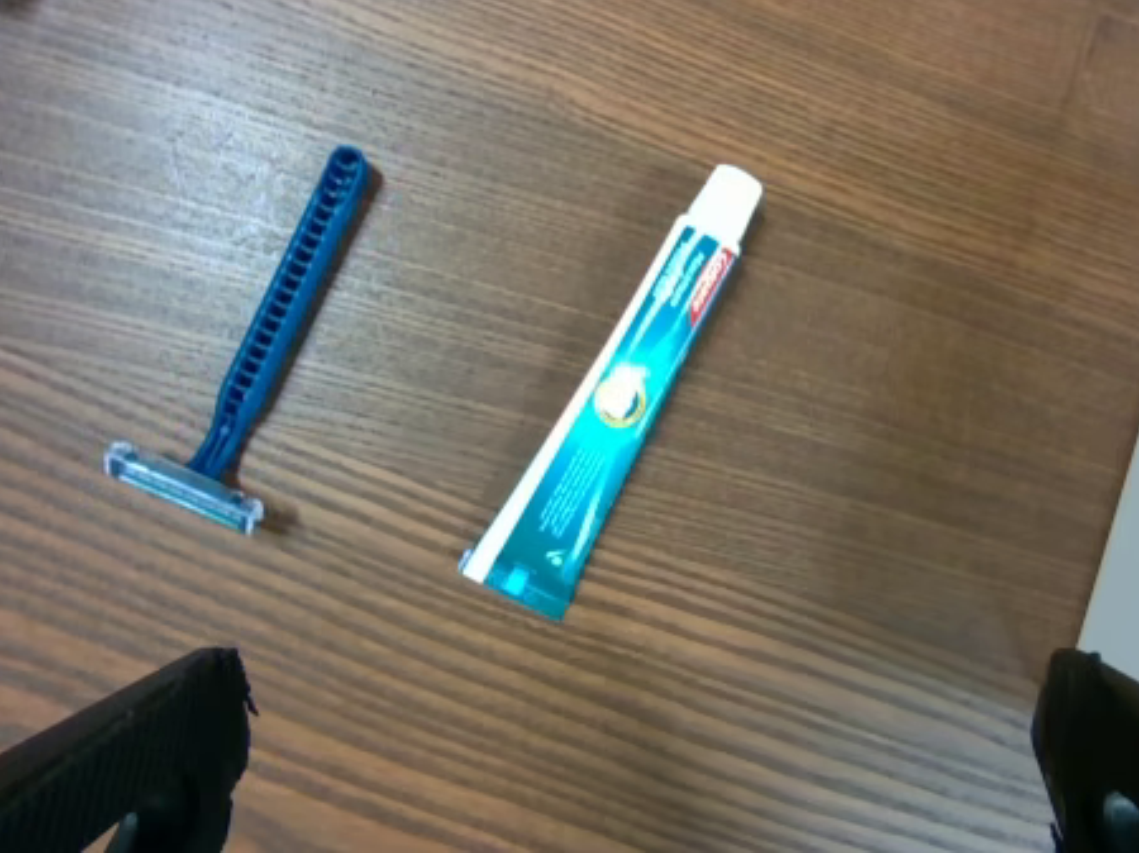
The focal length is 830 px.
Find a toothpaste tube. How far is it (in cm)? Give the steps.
Pixel: (530, 553)
Edge pixels: (509, 594), (723, 166)
Span in the image = √((723 − 509)² + (594 − 166)²) = 479 px
Actual span ≈ 14.2 cm
Distance = focal length × actual span / span in the image = 830 × 14.2 / 479 = 24.6 cm
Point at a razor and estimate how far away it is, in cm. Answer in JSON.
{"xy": [186, 484], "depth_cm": 22.4}
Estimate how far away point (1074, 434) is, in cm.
27.4
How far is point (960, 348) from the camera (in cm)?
27.0
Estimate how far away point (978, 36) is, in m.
0.272
